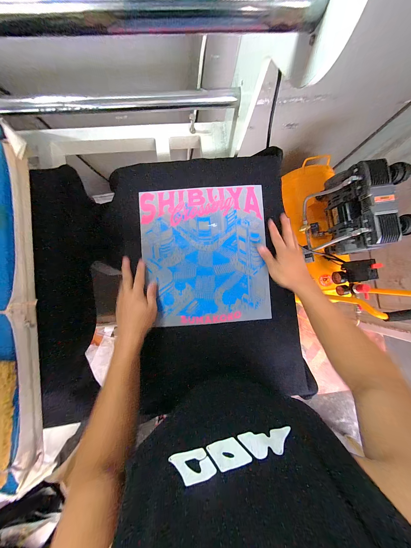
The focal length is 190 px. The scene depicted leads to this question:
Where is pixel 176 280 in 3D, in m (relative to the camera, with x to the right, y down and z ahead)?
(-0.066, 0.014, 0.433)

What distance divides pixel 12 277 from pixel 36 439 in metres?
0.280

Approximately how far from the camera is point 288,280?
1.363ft

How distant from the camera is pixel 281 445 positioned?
0.212m

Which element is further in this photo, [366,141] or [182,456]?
[366,141]

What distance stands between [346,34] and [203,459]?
1.465ft

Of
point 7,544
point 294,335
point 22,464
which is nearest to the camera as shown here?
point 22,464

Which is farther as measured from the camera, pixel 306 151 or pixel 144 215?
pixel 306 151

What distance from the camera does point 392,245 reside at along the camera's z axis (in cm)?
85.5

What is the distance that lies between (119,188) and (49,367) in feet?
1.614

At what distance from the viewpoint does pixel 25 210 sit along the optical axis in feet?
1.132

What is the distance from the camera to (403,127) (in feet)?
2.492

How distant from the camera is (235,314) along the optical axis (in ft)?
1.398

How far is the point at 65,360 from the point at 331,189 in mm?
985

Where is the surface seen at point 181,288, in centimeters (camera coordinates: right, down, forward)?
(-5.5, 3.3, 43.0)

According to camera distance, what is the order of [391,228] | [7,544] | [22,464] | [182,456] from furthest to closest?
[7,544] → [391,228] → [22,464] → [182,456]

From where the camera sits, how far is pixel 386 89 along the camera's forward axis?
729mm

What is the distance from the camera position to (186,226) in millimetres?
440

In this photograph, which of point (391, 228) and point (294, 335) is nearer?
point (294, 335)

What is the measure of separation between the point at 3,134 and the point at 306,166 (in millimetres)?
1006

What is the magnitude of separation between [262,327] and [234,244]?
20.7cm

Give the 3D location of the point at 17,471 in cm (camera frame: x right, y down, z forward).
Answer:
(-29.0, 30.4, 28.8)

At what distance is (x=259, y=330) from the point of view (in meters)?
0.442
